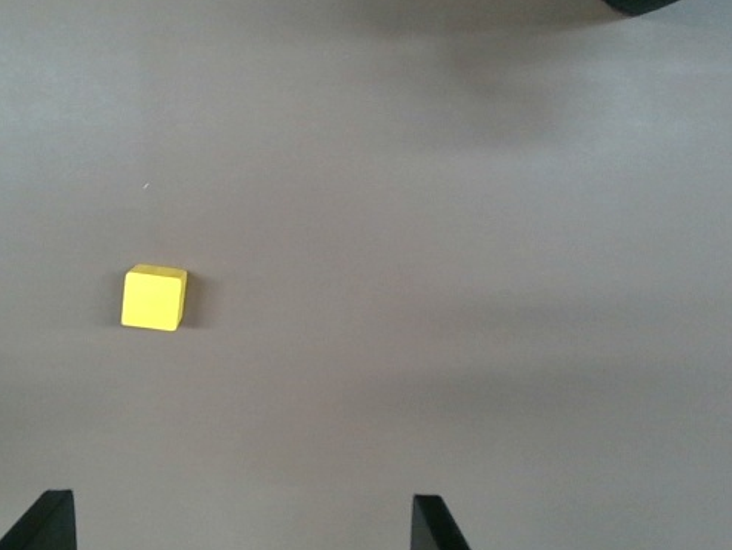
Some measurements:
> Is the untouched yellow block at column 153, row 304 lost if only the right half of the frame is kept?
Yes
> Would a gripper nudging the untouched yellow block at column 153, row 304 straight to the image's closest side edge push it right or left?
Left
